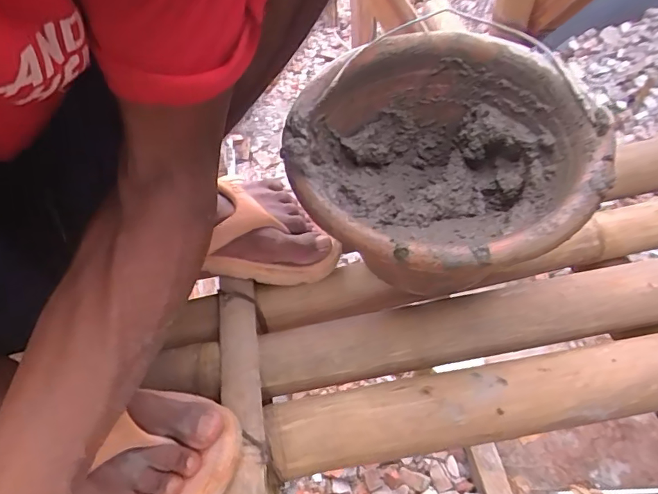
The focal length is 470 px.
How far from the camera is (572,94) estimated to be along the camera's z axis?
0.40 meters

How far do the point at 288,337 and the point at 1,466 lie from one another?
10.45 inches

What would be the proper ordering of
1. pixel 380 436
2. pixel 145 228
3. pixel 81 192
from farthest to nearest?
pixel 380 436 > pixel 81 192 > pixel 145 228

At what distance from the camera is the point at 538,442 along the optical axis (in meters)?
2.47

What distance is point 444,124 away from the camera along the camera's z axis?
19.97 inches

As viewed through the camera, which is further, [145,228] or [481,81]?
[481,81]

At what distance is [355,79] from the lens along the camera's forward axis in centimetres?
45.3

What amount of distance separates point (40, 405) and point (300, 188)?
8.66 inches

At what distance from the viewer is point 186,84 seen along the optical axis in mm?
258

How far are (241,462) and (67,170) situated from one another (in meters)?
0.26

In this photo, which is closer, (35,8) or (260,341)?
(35,8)

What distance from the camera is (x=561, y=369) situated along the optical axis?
407mm

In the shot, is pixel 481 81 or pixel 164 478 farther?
pixel 481 81

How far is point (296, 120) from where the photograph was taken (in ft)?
1.32

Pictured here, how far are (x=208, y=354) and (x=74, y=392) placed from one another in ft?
0.71

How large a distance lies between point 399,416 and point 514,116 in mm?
300

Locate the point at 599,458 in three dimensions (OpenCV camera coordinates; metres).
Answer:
(1.357, 1.058, 2.376)

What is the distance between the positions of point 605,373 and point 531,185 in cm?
17.5

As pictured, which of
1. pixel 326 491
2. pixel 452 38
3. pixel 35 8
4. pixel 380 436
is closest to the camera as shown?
pixel 35 8

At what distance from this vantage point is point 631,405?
413mm

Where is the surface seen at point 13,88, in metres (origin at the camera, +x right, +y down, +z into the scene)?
(-0.137, -0.069, 0.206)

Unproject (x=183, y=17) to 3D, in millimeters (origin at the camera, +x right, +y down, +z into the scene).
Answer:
(-73, -115, 237)

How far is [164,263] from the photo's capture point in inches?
11.00
